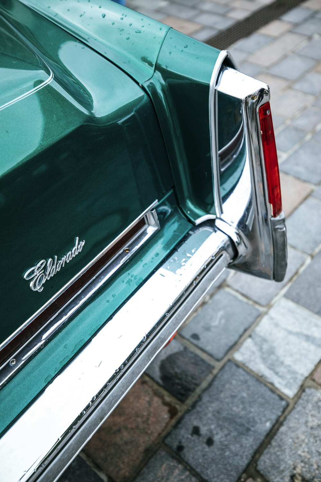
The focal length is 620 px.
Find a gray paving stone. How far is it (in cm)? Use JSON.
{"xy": [220, 323], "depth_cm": 161.6}
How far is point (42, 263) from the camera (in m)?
1.04
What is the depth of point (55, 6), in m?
1.29
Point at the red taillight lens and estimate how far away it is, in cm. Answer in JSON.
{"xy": [271, 159], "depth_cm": 121.0}
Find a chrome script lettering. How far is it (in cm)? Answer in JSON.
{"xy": [50, 267], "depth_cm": 105.4}
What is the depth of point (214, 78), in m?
1.13
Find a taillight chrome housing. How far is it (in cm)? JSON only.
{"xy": [252, 180], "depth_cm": 120.9}
